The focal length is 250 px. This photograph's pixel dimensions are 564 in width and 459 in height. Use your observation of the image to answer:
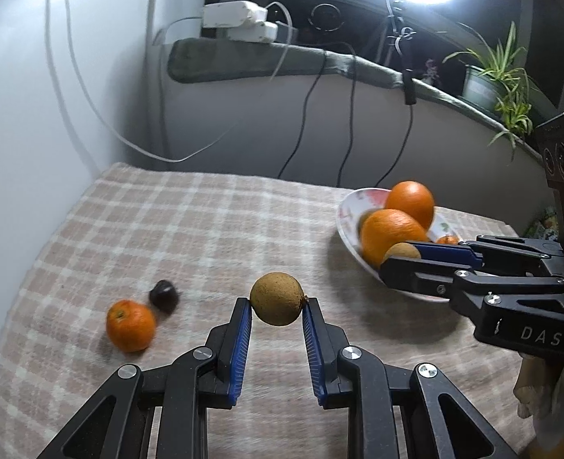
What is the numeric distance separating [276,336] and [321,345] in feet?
0.366

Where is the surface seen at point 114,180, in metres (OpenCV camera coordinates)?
(-0.239, -0.073, 0.300)

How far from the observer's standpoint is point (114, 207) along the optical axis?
266mm

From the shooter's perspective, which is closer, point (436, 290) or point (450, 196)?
point (436, 290)

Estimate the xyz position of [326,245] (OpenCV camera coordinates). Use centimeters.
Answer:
(4.8, 1.7, 27.1)

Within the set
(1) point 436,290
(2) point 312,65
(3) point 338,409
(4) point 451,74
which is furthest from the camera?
(4) point 451,74

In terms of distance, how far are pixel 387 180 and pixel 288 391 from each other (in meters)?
0.476

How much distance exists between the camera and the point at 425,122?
0.418 metres

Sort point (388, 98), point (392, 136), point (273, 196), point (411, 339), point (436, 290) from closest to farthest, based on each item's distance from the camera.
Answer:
1. point (436, 290)
2. point (411, 339)
3. point (273, 196)
4. point (388, 98)
5. point (392, 136)

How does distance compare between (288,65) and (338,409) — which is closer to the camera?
(338,409)

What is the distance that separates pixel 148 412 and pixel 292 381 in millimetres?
121

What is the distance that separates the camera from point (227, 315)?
0.627 feet

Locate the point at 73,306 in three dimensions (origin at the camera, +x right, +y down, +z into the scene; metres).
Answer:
(-0.185, 0.066, 0.159)

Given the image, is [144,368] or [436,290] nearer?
[436,290]

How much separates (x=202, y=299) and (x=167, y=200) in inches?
5.92

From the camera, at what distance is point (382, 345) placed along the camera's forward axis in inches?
7.32

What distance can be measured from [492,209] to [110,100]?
36.18 inches

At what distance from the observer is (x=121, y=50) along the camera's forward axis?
0.866 ft

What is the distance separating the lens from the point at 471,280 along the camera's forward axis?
0.088m

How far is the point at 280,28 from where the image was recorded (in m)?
0.341

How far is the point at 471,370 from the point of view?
0.162 m

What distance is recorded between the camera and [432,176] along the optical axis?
49.3 cm

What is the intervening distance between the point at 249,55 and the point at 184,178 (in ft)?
0.803
